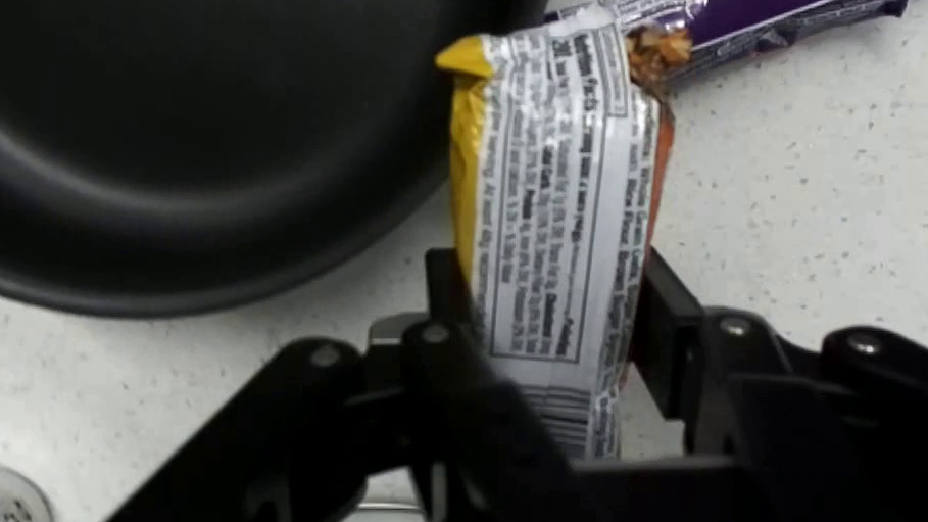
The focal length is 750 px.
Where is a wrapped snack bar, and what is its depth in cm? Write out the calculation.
Position in the image: (556, 235)
Endpoints: (456, 245), (653, 227)
Size in pixels = √((653 − 456)² + (245 − 227)²) = 198 px
True size ≈ 3.8 cm
Depth = focal length × true size / size in pixels = 750 × 3.8 / 198 = 14.4 cm
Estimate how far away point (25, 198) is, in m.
0.28
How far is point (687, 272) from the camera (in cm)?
29.5
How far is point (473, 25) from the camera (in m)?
0.26
